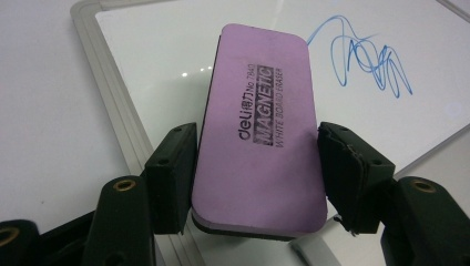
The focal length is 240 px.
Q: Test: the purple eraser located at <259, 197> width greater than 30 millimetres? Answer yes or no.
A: yes
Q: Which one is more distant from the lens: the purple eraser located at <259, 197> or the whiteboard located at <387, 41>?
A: the whiteboard
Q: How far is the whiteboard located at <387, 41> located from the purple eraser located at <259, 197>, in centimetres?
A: Looks like 26.6 centimetres.
